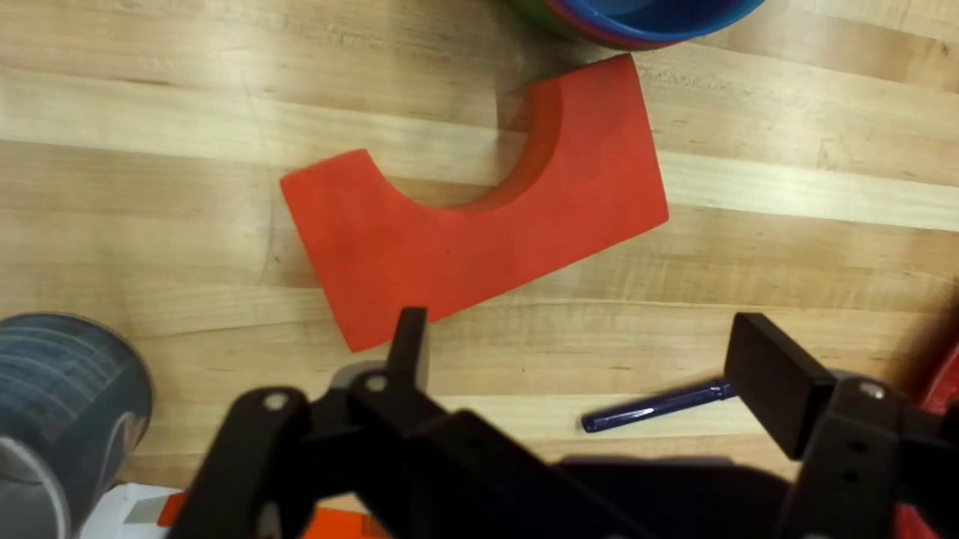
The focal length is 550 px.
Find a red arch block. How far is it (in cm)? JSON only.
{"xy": [479, 251], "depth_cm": 22.1}
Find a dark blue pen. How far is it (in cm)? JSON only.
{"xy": [652, 406], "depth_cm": 30.3}
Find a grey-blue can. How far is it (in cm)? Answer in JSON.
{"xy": [68, 397], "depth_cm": 17.9}
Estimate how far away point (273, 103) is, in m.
0.225
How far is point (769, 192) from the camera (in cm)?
30.4
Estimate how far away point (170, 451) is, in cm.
24.3
